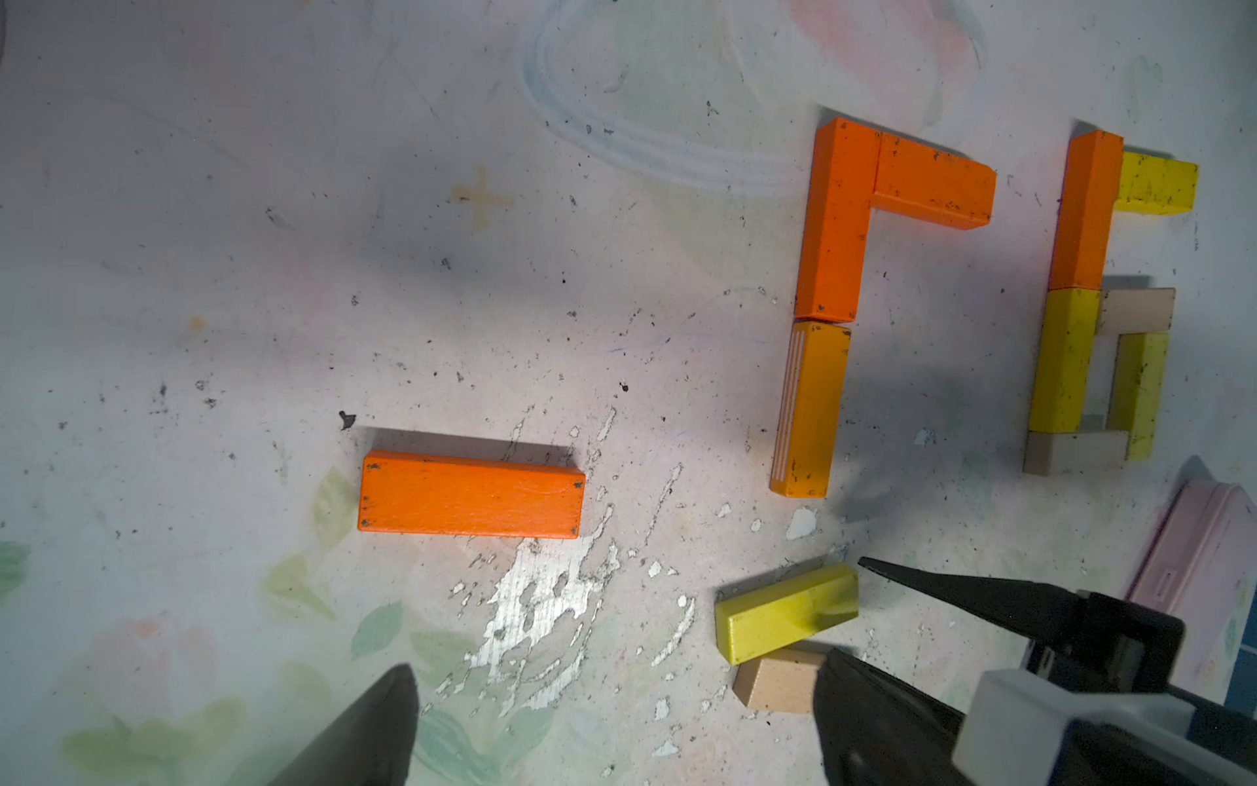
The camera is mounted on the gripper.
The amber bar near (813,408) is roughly 1.3 in across.
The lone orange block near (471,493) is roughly 1.2 in across.
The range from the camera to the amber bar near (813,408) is 9.1 in.
